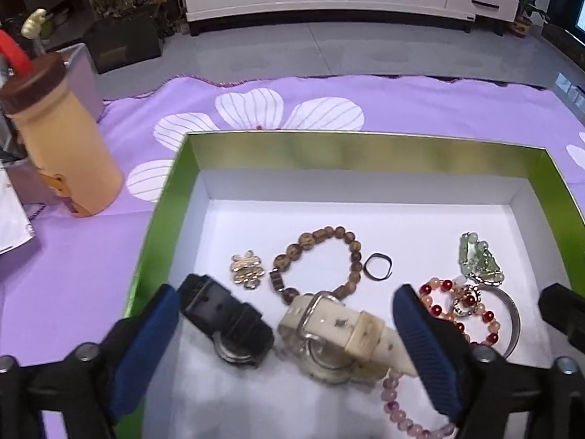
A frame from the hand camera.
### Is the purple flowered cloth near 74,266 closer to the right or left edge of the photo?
Left

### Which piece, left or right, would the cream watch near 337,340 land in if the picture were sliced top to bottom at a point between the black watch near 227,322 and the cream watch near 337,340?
Right

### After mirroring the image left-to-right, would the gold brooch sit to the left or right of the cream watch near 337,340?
Right

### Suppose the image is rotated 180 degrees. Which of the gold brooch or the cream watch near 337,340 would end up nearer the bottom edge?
The gold brooch

